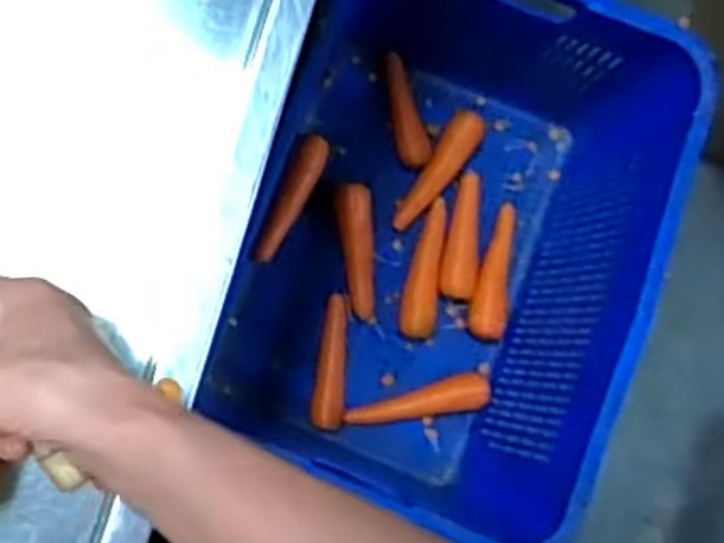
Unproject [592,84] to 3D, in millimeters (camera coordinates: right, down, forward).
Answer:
(289, -245, 1328)

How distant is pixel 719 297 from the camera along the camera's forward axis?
4.801 ft

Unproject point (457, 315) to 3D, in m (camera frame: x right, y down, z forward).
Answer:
(0.121, 0.056, 1.385)

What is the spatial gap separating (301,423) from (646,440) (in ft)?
1.621

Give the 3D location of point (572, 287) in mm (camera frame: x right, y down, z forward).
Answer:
(256, 16, 1313)

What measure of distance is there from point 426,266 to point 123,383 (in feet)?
3.211

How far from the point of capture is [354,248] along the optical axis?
4.361ft

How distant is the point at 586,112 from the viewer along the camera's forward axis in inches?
54.27

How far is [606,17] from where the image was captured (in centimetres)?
117.5

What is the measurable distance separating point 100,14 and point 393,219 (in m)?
0.843

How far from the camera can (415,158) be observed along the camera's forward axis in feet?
4.499

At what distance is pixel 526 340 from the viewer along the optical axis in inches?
52.77

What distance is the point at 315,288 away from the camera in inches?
51.37

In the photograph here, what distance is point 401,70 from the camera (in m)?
1.368

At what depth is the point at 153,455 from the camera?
0.377m
